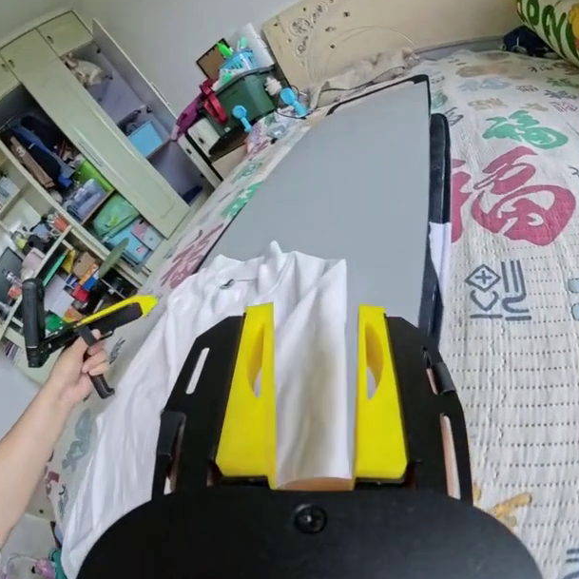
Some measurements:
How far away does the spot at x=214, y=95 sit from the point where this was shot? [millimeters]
It's about 2485 mm away.
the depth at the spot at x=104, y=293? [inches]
Roughly 138.5 in from the viewpoint.
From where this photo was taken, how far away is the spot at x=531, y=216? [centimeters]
Close to 34.4 cm.
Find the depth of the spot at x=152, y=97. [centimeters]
It's about 321.1 cm away.
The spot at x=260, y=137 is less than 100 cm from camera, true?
no
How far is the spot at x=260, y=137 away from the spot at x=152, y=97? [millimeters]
Around 2646 mm.
